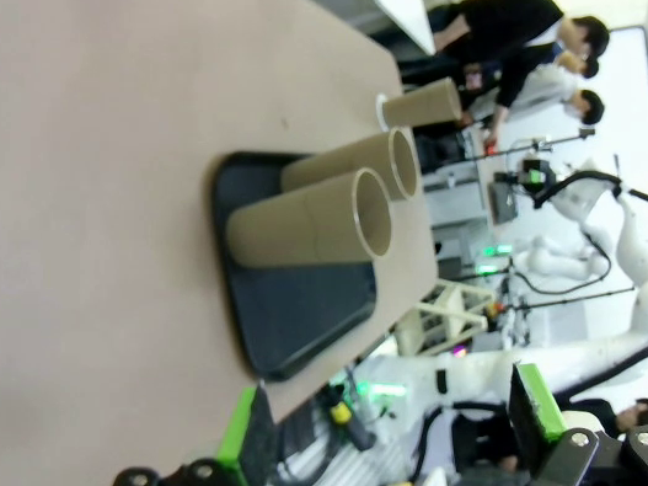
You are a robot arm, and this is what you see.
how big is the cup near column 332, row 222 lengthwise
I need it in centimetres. The physical length of the cup near column 332, row 222 comes to roughly 17.3 cm.
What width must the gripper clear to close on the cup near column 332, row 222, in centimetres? The span of the cup near column 332, row 222 from edge to edge is 7.3 cm.
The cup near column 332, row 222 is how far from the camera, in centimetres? Looking through the camera, the cup near column 332, row 222 is about 38.9 cm away.
